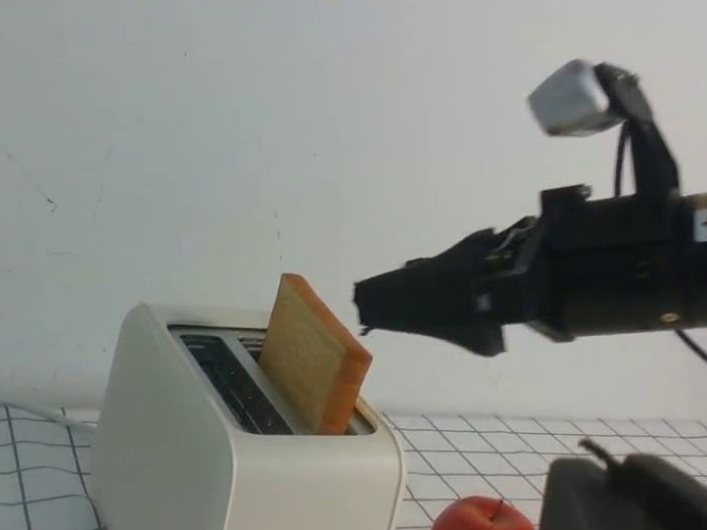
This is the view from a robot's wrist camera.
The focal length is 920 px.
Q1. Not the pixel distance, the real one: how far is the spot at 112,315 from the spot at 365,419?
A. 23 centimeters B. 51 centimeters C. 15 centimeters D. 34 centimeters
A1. D.

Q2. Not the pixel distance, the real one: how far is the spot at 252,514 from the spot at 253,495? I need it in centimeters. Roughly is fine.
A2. 1 centimeter

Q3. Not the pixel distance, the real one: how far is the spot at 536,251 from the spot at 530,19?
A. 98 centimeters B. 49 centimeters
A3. B.

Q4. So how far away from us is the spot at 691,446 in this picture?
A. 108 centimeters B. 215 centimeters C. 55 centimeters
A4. A.

